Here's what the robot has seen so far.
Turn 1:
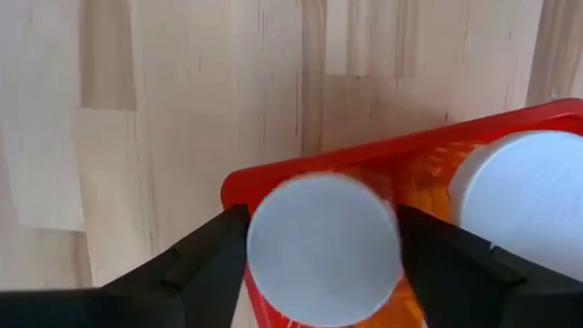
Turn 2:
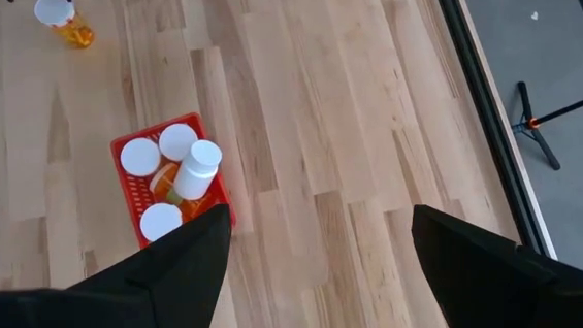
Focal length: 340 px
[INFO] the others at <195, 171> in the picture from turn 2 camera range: 14.8 in.
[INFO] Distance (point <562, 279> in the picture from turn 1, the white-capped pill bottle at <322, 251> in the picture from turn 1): 2.0 in.
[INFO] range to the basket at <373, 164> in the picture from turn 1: 4.7 in.
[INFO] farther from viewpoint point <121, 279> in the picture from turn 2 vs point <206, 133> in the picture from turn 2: Point <206, 133> in the picture from turn 2.
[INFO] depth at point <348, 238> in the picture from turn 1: 3.4 in.
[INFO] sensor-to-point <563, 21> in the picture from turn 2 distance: 60.3 in.
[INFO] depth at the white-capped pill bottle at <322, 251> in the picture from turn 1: 3.4 in.
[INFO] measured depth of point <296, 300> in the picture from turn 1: 3.5 in.
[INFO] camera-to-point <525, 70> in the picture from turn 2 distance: 57.7 in.
